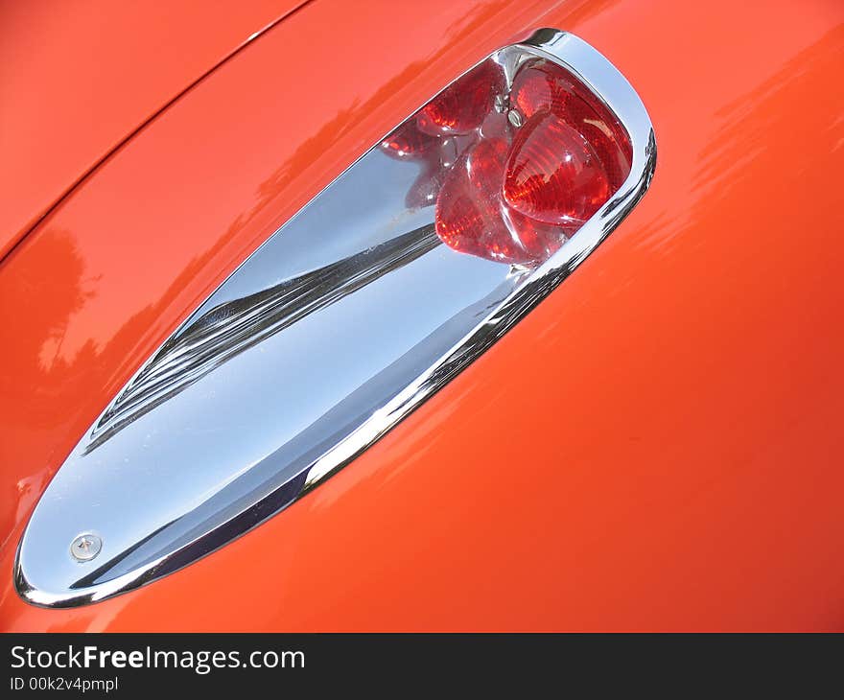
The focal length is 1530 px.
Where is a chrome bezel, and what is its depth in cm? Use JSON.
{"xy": [427, 379], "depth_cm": 51.6}
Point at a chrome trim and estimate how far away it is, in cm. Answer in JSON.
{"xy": [312, 321], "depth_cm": 55.1}
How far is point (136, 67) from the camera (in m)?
0.598
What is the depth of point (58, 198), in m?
0.576
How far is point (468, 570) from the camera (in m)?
0.511
